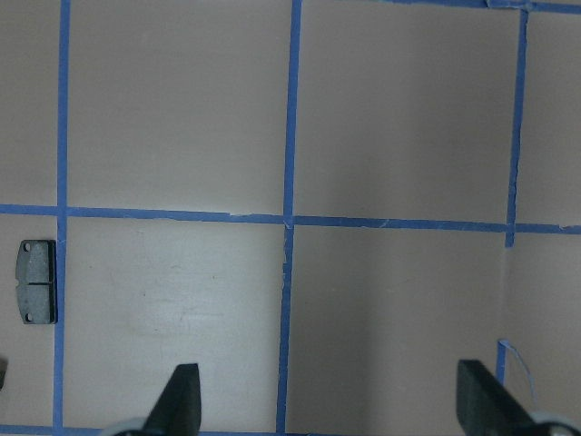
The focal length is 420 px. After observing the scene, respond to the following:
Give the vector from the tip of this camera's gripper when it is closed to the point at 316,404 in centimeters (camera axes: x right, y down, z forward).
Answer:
(1.3, 14.5, 30.0)

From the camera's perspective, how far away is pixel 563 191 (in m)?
0.458

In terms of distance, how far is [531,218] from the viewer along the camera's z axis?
45.9 cm

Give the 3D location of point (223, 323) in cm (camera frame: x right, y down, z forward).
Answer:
(-7.4, 11.2, 45.3)

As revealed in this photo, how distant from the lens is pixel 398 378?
46.2 cm

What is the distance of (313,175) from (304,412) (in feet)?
0.848

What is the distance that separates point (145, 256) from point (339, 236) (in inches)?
8.16

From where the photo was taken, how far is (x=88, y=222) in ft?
1.458

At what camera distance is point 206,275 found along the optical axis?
45.1 centimetres

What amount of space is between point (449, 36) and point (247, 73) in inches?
8.60

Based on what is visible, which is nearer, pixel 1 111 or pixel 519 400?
pixel 1 111

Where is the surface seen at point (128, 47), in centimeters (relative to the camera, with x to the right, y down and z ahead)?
(-17.1, -17.9, 43.7)

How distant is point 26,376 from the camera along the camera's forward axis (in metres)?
0.449

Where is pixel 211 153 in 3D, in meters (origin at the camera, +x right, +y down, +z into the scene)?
(-0.086, -0.070, 0.445)

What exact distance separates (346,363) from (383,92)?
0.295 metres

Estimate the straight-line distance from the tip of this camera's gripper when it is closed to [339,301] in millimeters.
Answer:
300

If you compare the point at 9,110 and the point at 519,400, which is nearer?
the point at 9,110

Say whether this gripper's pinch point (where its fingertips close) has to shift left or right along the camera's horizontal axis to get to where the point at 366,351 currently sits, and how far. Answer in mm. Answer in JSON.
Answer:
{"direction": "right", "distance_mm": 68}

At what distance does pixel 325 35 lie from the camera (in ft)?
1.454

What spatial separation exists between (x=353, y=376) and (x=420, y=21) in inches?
15.27

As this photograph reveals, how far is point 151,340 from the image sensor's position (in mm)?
452

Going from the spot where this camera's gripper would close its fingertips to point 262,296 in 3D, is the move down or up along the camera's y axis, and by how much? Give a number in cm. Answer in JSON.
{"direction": "down", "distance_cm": 2.5}

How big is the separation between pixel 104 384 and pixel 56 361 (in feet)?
0.187

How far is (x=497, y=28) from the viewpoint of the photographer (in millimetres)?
448
